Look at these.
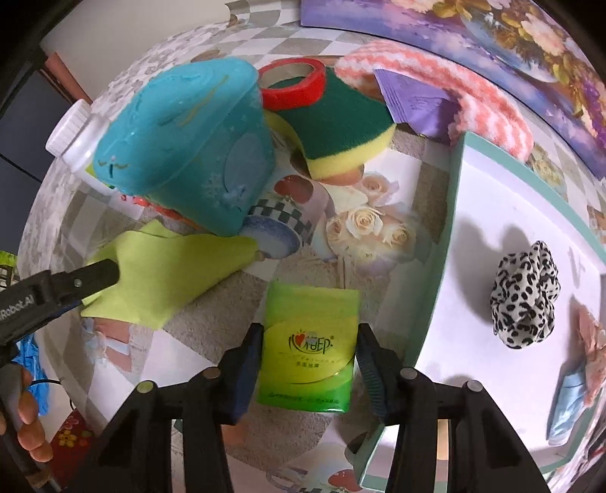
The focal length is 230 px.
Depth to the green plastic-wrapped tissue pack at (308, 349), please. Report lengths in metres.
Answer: Looks like 0.101 metres.
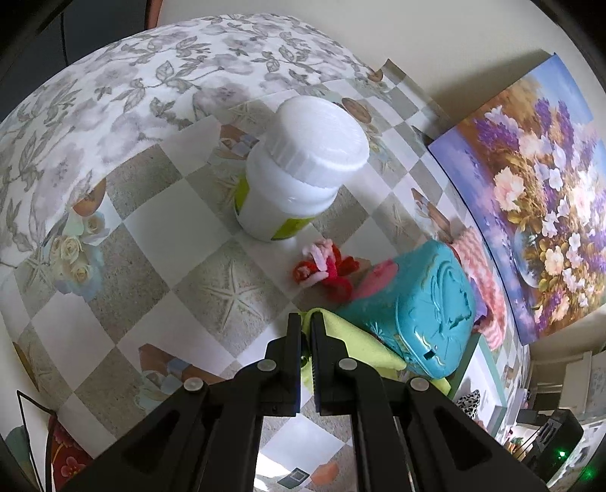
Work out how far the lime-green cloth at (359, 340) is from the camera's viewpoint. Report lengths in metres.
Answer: Depth: 0.132 metres.
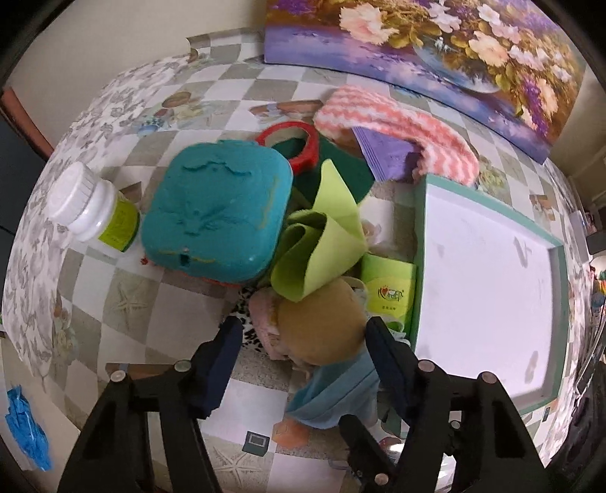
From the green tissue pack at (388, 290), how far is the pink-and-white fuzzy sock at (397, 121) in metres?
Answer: Somewhere around 0.167 metres.
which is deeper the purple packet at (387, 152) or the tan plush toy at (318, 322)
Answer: the purple packet
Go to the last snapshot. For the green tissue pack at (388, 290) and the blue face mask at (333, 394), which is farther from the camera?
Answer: It would be the green tissue pack.
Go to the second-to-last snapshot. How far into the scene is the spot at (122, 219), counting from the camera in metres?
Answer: 0.136 metres or so.
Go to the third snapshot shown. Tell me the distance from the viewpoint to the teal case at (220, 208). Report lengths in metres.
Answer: Estimated at 0.108 metres.
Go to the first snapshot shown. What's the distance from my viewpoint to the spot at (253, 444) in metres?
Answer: 0.115 metres, roughly.
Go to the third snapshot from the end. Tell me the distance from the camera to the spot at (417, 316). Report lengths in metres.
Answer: 0.124 metres from the camera.
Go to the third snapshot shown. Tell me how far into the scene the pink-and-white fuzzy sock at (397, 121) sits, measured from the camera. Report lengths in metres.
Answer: About 0.190 metres from the camera.
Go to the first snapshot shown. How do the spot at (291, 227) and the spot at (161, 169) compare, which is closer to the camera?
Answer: The spot at (161, 169) sits closer.
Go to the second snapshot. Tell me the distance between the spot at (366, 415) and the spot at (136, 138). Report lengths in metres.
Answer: That's roughly 0.249 metres.
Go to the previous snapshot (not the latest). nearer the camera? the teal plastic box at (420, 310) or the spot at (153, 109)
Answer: The teal plastic box at (420, 310) is nearer.
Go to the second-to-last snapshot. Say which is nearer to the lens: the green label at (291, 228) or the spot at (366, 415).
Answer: The spot at (366, 415) is nearer.
